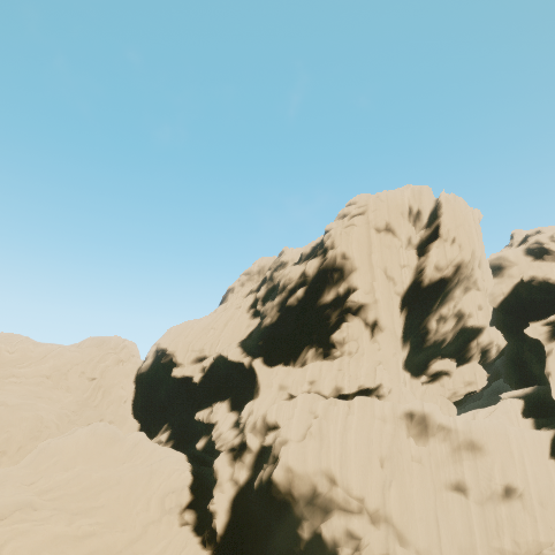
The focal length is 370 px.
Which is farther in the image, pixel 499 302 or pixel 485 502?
pixel 499 302

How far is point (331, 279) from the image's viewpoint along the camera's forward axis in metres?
32.5

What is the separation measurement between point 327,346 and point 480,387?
57.0 ft

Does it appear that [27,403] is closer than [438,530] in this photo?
No

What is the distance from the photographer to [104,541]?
23.5m

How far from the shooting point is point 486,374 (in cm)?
4077

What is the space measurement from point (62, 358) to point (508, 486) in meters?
47.1

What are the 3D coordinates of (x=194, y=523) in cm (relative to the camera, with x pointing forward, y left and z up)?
(2672, 652, -1918)

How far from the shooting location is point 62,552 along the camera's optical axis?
20850 millimetres

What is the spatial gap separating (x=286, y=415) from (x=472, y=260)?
74.3 ft

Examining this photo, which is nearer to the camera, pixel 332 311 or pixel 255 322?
pixel 332 311

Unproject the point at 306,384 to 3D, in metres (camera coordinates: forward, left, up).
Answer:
(29.43, -2.24, -8.72)

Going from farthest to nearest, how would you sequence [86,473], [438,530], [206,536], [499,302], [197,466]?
1. [499,302]
2. [197,466]
3. [86,473]
4. [206,536]
5. [438,530]

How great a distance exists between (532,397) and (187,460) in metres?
30.5

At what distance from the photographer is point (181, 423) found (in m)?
40.2

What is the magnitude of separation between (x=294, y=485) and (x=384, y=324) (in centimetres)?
1511

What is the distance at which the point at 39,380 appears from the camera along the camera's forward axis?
1584 inches

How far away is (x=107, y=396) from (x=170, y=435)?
11.0m

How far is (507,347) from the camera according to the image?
4552 cm

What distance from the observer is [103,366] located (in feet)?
153

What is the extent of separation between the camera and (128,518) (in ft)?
85.9

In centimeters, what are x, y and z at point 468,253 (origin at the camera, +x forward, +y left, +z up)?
(3420, -1641, 181)

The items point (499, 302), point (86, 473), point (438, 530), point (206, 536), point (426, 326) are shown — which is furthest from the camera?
point (499, 302)
